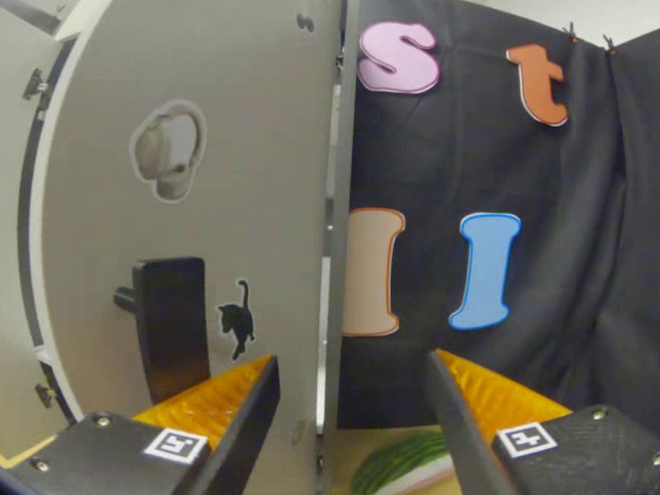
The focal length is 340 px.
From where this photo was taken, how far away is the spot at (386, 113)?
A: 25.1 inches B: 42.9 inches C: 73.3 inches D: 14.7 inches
A
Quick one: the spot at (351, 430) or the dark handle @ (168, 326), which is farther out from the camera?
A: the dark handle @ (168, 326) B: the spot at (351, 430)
B
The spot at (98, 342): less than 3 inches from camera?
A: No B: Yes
A
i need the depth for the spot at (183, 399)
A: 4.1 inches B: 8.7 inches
A
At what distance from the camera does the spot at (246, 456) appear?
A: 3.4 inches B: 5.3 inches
A
